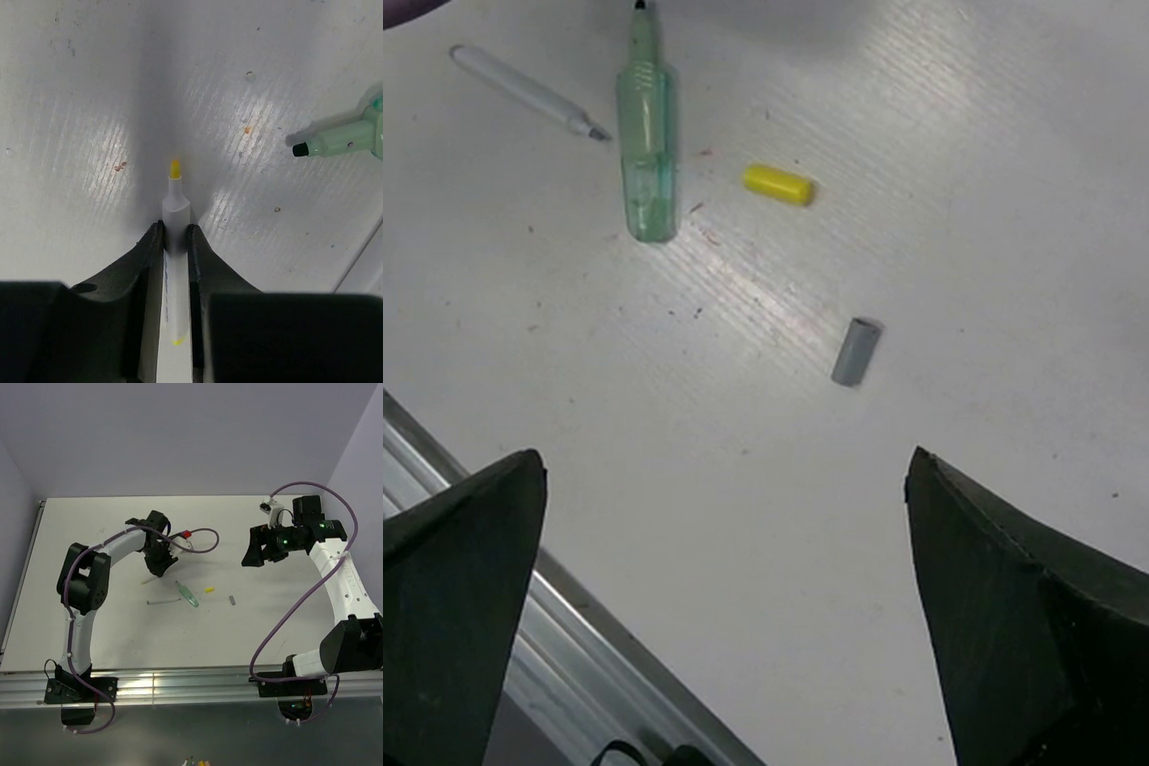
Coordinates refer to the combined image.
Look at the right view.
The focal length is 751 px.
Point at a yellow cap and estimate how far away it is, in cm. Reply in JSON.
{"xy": [776, 184], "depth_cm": 34.8}
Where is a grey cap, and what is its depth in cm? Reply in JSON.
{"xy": [857, 353], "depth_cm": 34.3}
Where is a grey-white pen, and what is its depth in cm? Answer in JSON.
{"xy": [527, 94], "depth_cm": 40.5}
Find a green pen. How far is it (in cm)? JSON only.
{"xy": [648, 141], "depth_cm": 36.7}
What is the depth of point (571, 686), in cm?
45.4
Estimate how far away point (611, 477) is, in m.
0.421
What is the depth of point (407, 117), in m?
0.448
